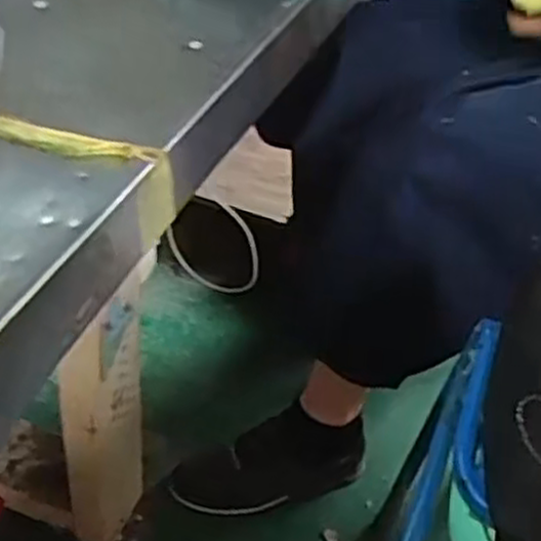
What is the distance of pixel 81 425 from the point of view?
863 millimetres

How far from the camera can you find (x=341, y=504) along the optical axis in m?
1.106

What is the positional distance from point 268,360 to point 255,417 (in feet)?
0.308

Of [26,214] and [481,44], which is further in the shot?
[481,44]

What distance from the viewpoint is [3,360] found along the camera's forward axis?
1.221ft

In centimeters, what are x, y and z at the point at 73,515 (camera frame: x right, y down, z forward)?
(-23.2, 28.9, 96.6)

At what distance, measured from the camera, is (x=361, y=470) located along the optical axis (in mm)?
1131

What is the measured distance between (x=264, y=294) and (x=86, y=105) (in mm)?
755

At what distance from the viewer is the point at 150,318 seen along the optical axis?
1.367 meters

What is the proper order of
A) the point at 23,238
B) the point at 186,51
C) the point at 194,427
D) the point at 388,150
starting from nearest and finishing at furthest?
the point at 23,238 < the point at 186,51 < the point at 388,150 < the point at 194,427

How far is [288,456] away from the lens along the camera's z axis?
1.109m

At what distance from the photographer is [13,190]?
447 millimetres

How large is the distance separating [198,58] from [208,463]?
0.650 metres

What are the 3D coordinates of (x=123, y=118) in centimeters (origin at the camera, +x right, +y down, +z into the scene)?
(-11.7, -12.1, 65.3)

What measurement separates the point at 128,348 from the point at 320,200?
1.445ft

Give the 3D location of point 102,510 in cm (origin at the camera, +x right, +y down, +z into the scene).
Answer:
(-19.6, 28.2, 96.3)

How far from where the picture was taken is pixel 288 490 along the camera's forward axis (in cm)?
110.6

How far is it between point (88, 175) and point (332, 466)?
757 millimetres

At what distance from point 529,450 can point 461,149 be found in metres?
0.385

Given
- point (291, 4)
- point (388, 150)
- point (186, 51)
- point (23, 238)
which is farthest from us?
point (388, 150)

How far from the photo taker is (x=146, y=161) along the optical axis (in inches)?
18.77

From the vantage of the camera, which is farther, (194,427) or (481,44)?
(194,427)
